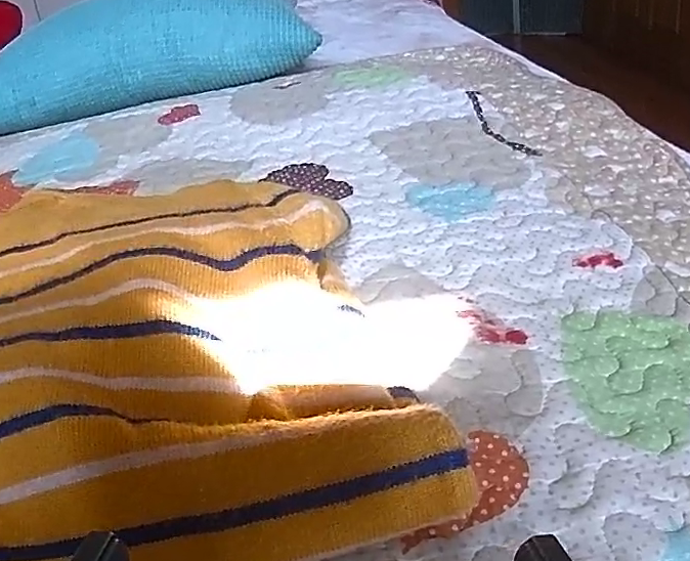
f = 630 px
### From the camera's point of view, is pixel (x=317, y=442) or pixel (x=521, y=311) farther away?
pixel (x=521, y=311)

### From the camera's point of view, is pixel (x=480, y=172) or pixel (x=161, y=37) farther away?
pixel (x=161, y=37)

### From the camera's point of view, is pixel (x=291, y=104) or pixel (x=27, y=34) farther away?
pixel (x=27, y=34)

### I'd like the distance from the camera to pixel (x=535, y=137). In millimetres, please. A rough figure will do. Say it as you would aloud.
four hundred forty-two millimetres

